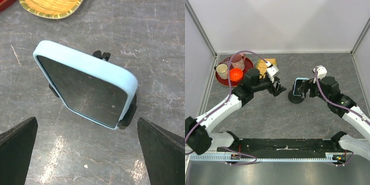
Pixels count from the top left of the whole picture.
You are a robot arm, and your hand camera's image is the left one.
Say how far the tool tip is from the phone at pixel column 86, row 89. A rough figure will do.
~1 inch.
